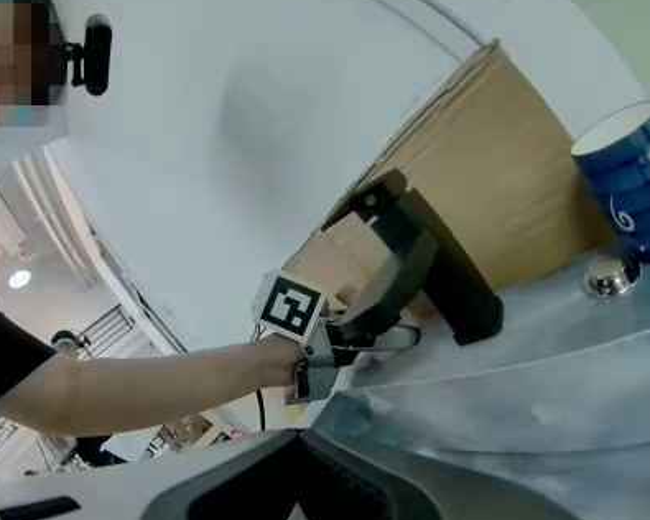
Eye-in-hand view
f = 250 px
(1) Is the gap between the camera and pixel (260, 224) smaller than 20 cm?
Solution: no
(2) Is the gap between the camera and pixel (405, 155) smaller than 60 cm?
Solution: yes
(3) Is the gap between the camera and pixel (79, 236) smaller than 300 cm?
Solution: no
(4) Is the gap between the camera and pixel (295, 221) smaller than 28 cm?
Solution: no
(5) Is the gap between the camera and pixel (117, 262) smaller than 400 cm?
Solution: yes
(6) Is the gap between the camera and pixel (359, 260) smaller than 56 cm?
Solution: yes
